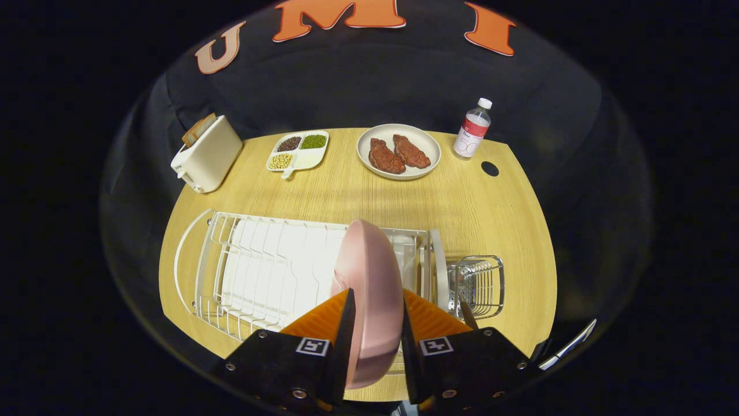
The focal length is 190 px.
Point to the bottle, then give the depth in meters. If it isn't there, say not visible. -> (473, 128), 0.324 meters
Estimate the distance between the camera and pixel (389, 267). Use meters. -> 0.117
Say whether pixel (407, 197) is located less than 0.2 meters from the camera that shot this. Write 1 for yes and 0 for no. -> 0
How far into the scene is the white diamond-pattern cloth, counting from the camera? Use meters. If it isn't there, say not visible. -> not visible
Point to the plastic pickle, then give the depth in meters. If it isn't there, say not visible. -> not visible
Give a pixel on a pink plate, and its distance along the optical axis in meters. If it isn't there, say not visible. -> (369, 260), 0.115 meters
